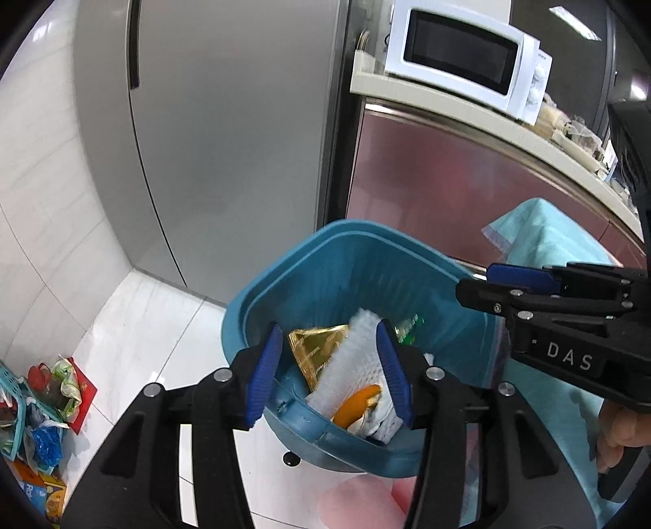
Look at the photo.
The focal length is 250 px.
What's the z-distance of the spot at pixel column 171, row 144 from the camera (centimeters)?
46.8 cm or so.
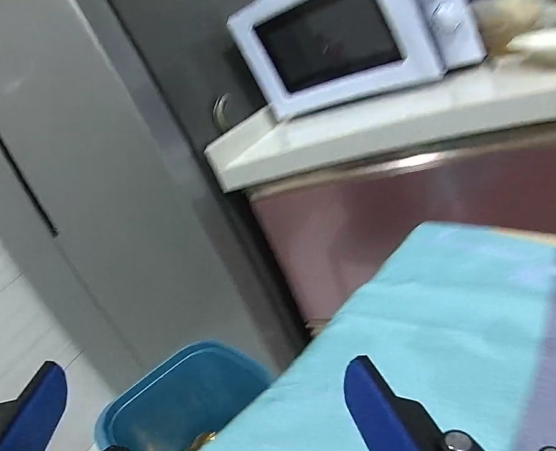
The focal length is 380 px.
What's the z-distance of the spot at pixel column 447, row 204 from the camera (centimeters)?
53.1 cm or so.
